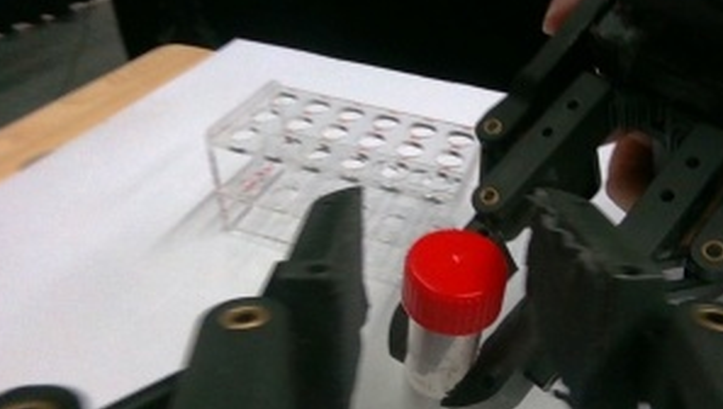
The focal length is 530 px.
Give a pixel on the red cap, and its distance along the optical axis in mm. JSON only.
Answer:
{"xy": [456, 278], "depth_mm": 103}

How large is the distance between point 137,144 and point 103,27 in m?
2.138

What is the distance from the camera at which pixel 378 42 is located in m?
1.147

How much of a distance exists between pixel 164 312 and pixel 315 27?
1.047 metres

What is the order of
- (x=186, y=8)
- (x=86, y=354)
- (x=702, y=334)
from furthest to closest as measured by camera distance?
(x=186, y=8) → (x=86, y=354) → (x=702, y=334)

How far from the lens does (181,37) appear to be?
1496mm

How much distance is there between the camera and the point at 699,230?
0.118m

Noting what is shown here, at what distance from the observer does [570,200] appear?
9.5cm

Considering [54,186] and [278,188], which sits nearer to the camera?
[278,188]

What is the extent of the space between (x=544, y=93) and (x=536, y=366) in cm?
8.0

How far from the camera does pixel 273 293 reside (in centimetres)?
7.7

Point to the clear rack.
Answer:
[339,152]

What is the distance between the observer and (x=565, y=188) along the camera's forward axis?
0.161m

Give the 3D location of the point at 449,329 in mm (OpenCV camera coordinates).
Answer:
(18, 25, 104)

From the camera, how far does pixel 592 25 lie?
0.154 meters

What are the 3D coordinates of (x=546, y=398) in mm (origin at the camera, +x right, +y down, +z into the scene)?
(93, 98, 258)

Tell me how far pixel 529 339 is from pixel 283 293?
0.071 m

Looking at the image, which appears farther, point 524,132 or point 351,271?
point 524,132

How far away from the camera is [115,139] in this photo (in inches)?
17.49
